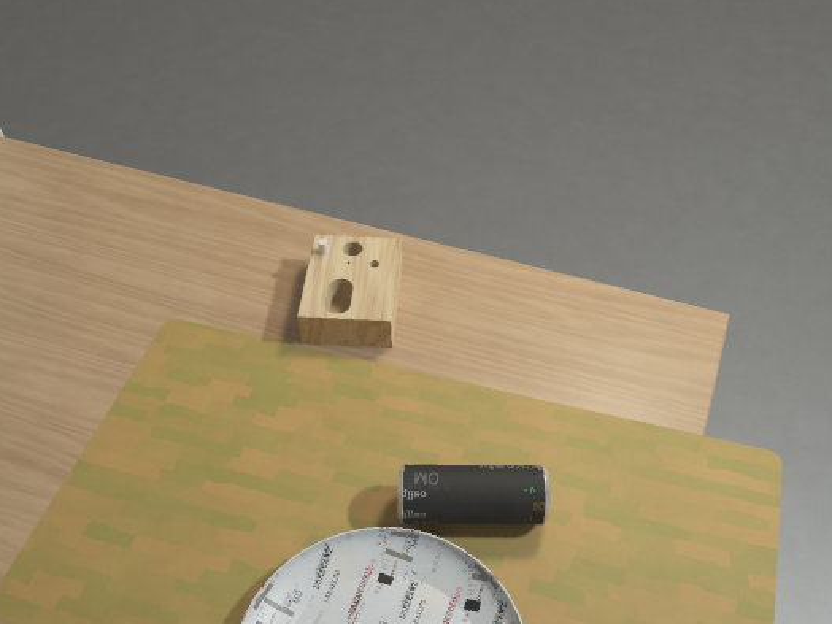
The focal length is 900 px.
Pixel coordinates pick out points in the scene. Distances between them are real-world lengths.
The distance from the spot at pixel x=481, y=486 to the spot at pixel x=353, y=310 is 0.253m.
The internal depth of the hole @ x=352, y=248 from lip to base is 0.015m.
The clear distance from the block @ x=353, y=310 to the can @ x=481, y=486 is 0.171m.
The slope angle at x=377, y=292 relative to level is 0°.
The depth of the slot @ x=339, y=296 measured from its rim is 0.030m.
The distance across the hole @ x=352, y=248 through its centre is 0.023m.
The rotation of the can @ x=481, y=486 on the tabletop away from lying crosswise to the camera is 1°.
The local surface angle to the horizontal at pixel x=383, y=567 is 20°.
